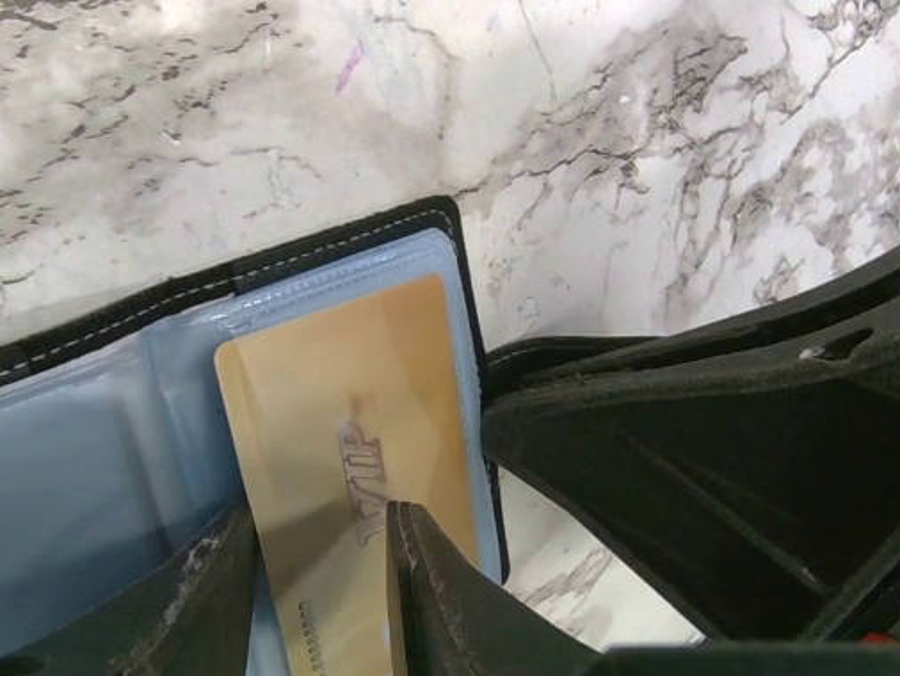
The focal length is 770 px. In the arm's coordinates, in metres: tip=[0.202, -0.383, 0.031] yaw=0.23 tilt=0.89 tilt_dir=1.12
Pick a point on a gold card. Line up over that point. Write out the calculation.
Gold card: pixel (337, 381)
Spot straight below the gripper: (306, 510)
Error right in the image ≈ 0.007 m
Error up in the image ≈ 0.025 m
Image right, in the arm's axes = (cos(yaw), sin(yaw)) = (cos(0.23), sin(0.23)) = (0.974, 0.228)
Image up, in the arm's axes = (-sin(yaw), cos(yaw)) = (-0.228, 0.974)
Move = error right · image right + error up · image up = 0.007 · (0.974, 0.228) + 0.025 · (-0.228, 0.974) = (0.001, 0.026) m
Goal = tip + move = (0.202, -0.383) + (0.001, 0.026) = (0.203, -0.357) m
Distance to move = √(0.001² + 0.026²) = 0.026 m
Lined up before moving (within 0.02 m)? 0.026 ≥ 0.02, so no
